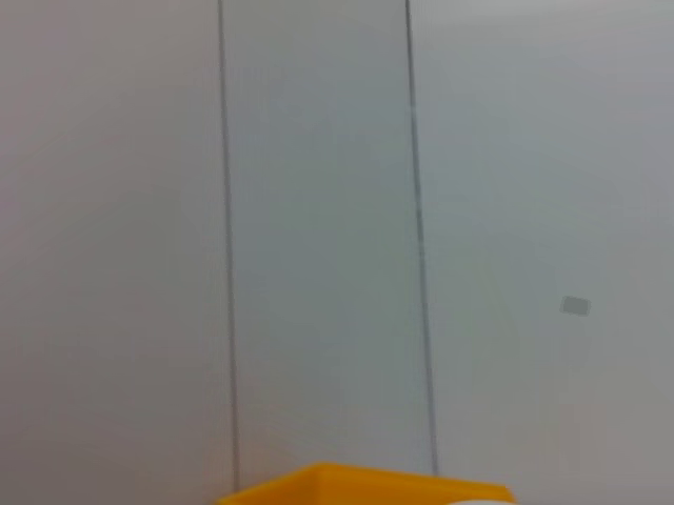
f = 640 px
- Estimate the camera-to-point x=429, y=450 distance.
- roughly 87.2 cm
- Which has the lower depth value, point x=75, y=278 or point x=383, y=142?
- point x=75, y=278
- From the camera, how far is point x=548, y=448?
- roughly 80.5 cm
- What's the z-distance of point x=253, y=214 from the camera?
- roughly 59.7 cm
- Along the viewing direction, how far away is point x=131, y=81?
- roughly 49.4 cm
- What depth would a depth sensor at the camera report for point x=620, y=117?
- roughly 78.9 cm
